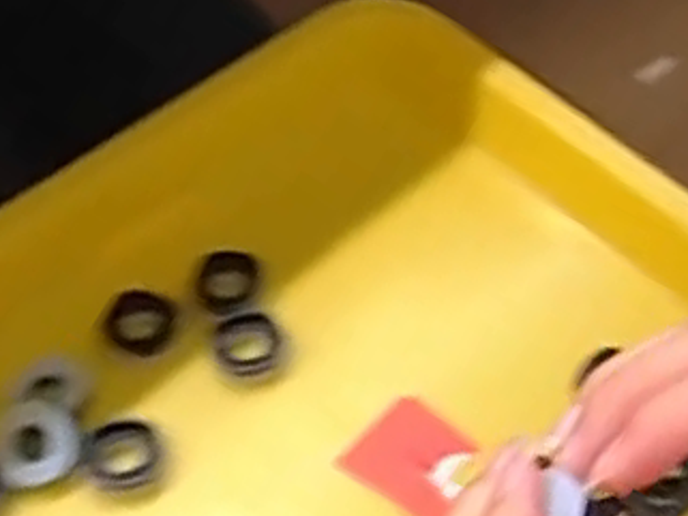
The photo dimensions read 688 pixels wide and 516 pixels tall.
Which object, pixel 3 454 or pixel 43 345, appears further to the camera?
pixel 43 345

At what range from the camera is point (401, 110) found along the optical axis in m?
0.501

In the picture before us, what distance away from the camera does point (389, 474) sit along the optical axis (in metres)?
0.417

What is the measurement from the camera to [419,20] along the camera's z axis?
0.505m

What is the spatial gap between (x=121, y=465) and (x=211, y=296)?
0.236 ft

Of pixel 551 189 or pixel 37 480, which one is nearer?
pixel 37 480

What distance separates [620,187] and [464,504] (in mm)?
249

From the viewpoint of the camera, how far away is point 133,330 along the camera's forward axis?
1.432ft

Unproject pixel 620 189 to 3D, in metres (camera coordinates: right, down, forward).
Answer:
(0.106, -0.026, 0.465)

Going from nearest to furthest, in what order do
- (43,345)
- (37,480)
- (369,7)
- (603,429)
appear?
1. (603,429)
2. (37,480)
3. (43,345)
4. (369,7)

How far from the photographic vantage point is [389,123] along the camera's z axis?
1.637ft

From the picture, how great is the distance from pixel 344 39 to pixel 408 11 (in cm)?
3.1

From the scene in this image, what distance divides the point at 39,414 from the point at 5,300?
0.178 ft

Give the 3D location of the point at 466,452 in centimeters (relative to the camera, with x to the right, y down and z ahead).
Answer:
(4.2, 6.8, 42.5)

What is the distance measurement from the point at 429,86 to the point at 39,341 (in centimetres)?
18.6

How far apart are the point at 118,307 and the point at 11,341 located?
0.133 feet

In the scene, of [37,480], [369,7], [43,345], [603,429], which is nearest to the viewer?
[603,429]

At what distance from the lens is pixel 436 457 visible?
16.60 inches

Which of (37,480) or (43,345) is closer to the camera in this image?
(37,480)

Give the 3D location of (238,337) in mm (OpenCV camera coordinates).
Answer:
(-37, 28, 437)

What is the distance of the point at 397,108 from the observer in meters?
0.500

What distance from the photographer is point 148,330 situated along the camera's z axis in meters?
0.437

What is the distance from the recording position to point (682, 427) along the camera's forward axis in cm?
23.3
